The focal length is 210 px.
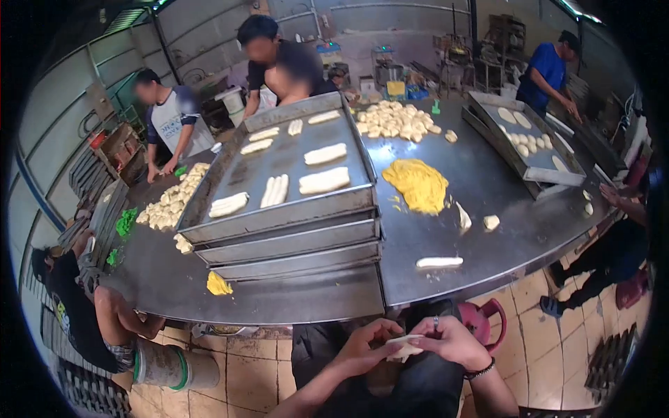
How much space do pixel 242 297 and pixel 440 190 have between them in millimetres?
634

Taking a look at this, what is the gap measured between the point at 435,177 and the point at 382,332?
1.578ft

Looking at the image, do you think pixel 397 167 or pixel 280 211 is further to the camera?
pixel 397 167

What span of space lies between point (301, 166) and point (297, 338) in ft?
1.52

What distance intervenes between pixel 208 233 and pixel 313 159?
0.947ft

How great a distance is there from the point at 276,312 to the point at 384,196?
0.44m

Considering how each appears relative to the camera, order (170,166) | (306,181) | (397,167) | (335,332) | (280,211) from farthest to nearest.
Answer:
(170,166), (397,167), (335,332), (306,181), (280,211)

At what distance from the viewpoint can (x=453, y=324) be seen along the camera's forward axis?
270 mm

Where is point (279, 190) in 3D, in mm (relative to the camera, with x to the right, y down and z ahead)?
(-117, -50, 438)

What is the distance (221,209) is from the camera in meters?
0.43

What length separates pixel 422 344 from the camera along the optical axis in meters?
0.28

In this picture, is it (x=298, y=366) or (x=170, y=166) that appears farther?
(x=170, y=166)

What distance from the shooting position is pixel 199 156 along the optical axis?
115.8 centimetres

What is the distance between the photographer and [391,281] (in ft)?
1.50

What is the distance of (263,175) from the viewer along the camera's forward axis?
0.51 meters

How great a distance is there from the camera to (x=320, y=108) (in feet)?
2.44

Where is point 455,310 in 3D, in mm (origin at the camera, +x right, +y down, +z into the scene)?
(348, 280, 501)

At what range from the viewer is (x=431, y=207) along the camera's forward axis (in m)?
0.56

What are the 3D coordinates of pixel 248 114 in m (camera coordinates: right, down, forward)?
(-0.510, -0.589, 1.089)

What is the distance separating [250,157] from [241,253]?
13.38 inches

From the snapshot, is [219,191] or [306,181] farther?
[219,191]

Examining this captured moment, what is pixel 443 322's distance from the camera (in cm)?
28.1

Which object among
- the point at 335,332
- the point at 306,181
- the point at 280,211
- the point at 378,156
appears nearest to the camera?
the point at 280,211
